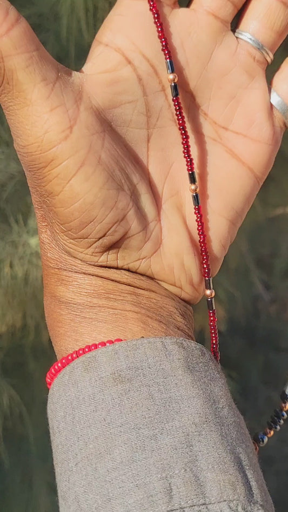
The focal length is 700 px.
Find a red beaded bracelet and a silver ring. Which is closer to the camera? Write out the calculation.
Red beaded bracelet: at (73, 357), depth ~ 27.1 cm
Silver ring: at (255, 44), depth ~ 30.8 cm
Comparison: 27.1 < 30.8
Answer: red beaded bracelet
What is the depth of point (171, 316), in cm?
30.8
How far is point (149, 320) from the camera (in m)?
0.298
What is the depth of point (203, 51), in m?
0.299
